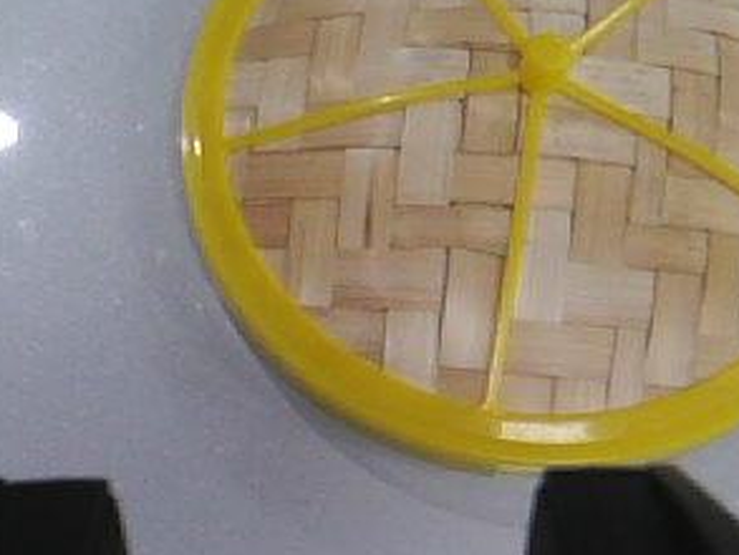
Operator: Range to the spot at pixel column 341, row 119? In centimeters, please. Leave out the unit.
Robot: 37.5
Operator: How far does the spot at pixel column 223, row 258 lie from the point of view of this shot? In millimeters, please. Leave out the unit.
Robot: 370
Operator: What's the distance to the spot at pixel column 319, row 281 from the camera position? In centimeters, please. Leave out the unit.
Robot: 36.3
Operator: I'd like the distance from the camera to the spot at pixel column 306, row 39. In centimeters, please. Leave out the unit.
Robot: 39.1
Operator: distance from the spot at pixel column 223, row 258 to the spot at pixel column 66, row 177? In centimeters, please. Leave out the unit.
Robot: 6.8
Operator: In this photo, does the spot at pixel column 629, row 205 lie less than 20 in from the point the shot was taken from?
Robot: yes
